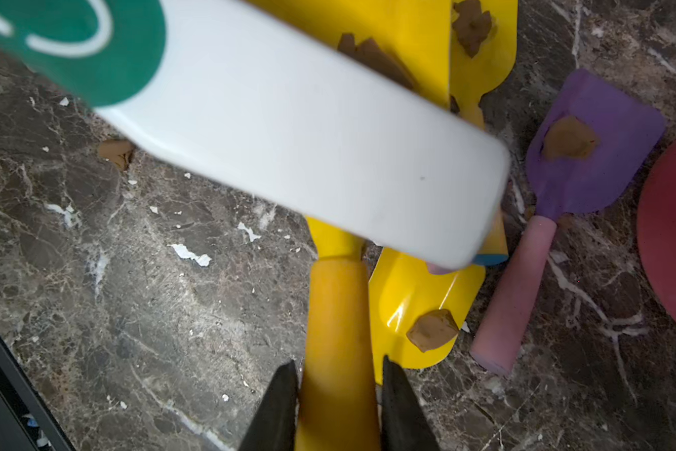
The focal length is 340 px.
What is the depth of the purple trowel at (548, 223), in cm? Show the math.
Physical size ≈ 20.0 cm
Opposite edges: (473, 357), (622, 92)
Size in pixels = √((622 - 473)² + (357 - 92)²) = 304 px
Depth = focal length · physical size / size in pixels = 340 · 20.0 / 304 = 22.4 cm
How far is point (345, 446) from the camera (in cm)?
6.7
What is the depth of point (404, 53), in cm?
11.1
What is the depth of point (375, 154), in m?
0.075
